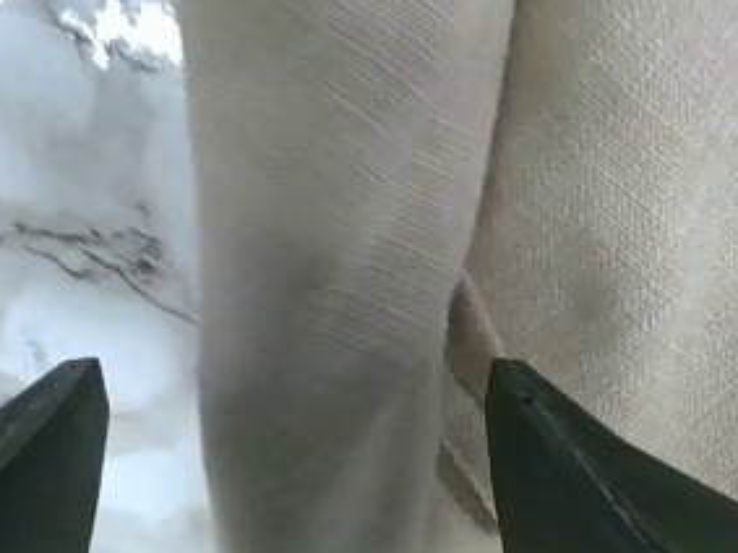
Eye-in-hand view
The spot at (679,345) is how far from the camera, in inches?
About 6.7 in.
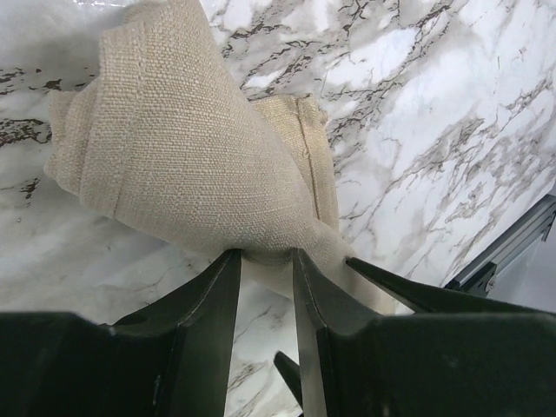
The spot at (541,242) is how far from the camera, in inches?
About 24.8 in.
